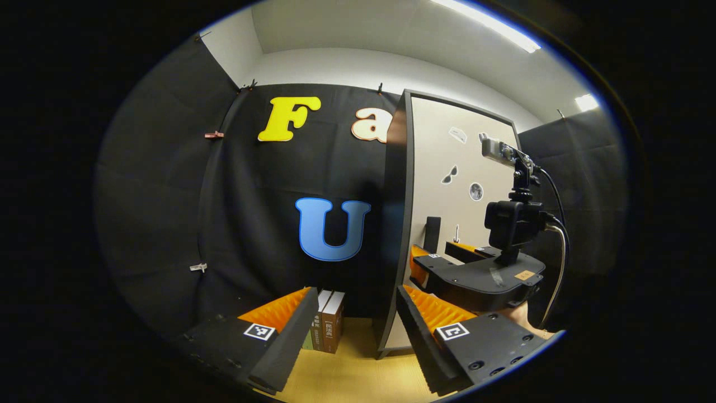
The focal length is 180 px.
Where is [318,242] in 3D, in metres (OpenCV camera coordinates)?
(-0.171, 0.200, 0.771)

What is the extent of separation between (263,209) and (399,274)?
65.5 centimetres

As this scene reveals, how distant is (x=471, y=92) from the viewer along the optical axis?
104.6 cm

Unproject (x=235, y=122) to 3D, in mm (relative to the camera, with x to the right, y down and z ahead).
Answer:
(-668, -510, 730)

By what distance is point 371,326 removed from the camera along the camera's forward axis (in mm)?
587

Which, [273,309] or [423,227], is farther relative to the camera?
[423,227]

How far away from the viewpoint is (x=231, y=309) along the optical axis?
0.625 m

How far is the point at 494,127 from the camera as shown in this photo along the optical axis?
35.9 cm

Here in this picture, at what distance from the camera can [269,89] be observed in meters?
0.783

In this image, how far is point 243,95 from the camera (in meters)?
0.756

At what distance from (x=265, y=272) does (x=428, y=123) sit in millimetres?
917

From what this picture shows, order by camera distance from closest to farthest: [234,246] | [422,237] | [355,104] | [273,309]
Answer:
[273,309]
[422,237]
[234,246]
[355,104]

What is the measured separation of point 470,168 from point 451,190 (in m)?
0.085

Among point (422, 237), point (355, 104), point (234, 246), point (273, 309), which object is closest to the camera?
point (273, 309)

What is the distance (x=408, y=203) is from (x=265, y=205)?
0.640 meters

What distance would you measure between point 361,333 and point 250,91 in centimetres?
157.8

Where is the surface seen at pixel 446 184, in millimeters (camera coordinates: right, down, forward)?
(201, -47, 363)

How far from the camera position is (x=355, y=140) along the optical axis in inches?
32.74

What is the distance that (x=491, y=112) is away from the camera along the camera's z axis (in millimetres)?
357

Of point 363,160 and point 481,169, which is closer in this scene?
point 481,169

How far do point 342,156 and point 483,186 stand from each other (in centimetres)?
62.7

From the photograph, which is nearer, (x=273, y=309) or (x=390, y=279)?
(x=273, y=309)

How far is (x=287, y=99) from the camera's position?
0.789 m
